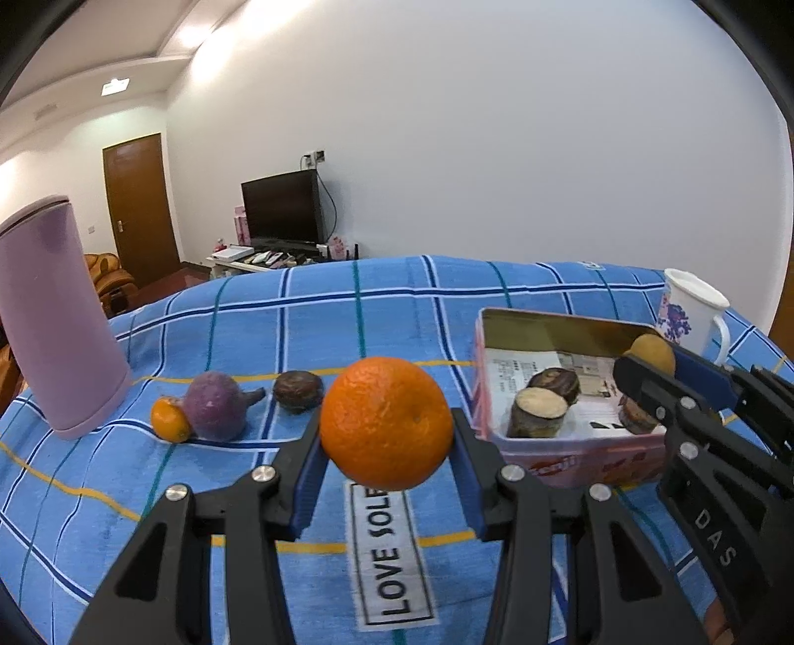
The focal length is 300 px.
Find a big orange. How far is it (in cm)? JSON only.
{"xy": [384, 415], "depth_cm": 8.6}
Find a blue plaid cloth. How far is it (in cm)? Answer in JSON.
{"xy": [321, 307], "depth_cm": 29.6}
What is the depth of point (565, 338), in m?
0.257
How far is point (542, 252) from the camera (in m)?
1.119
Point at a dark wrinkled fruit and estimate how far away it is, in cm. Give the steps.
Pixel: (296, 390)
Opposite edges: (298, 370), (298, 413)
Size in the image = 413 - 370 = 43 px
Physical size ≈ 3.3 cm
Distance = focal length · physical size / size in the image = 300 · 3.3 / 43 = 23.0 cm
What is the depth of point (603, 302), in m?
0.302
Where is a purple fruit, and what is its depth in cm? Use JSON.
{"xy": [216, 404], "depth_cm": 17.5}
